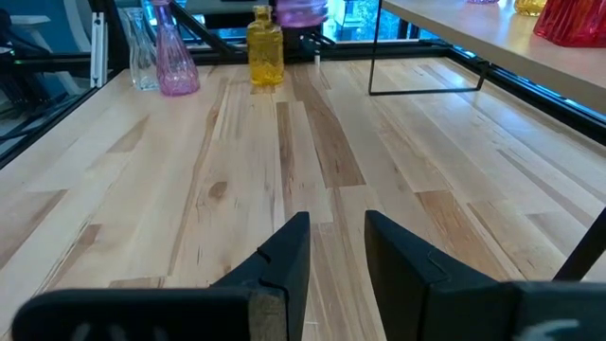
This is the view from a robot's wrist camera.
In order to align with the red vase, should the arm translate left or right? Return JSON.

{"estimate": "right"}

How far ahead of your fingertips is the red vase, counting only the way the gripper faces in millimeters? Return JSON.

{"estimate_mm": 140}

